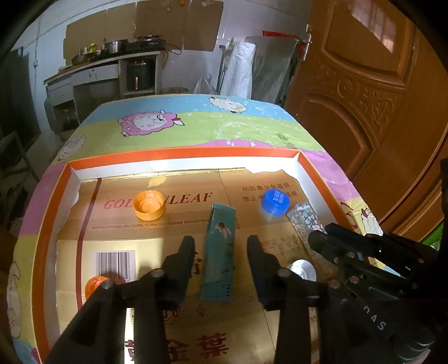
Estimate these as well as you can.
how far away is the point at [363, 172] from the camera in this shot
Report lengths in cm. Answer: 42.9 cm
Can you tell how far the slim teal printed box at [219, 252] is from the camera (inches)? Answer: 4.8 in
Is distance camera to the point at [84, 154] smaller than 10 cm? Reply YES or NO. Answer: NO
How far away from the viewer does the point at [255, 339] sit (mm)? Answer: 94 mm
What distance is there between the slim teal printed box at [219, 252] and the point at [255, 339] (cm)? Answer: 7.7 cm
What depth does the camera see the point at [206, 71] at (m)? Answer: 1.477 m
